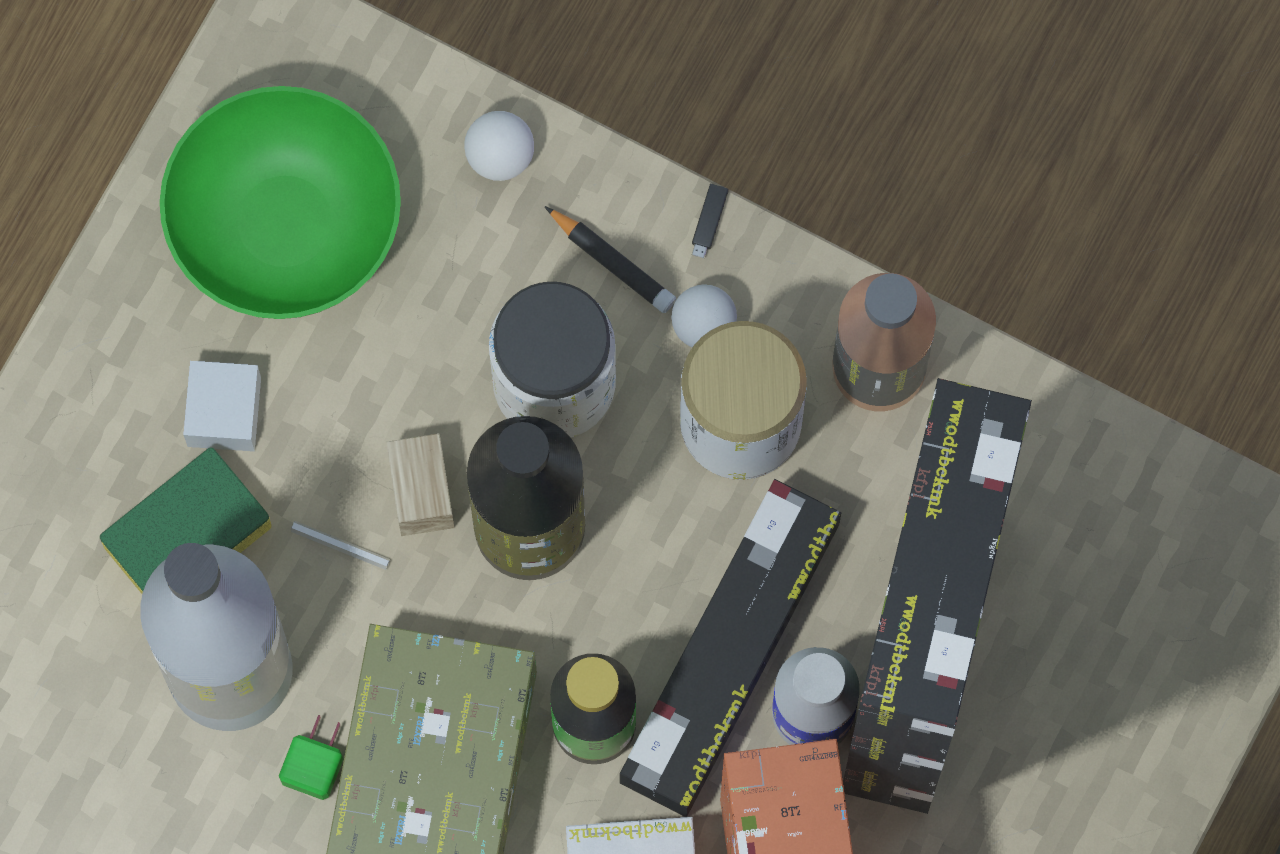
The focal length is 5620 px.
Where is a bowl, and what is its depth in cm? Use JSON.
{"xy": [280, 202], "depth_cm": 345.3}
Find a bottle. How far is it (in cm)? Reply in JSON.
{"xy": [527, 497], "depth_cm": 323.6}
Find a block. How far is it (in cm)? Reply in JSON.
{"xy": [222, 406], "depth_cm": 339.5}
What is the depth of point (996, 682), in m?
3.391
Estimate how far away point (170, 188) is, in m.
3.417
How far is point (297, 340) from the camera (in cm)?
343.8
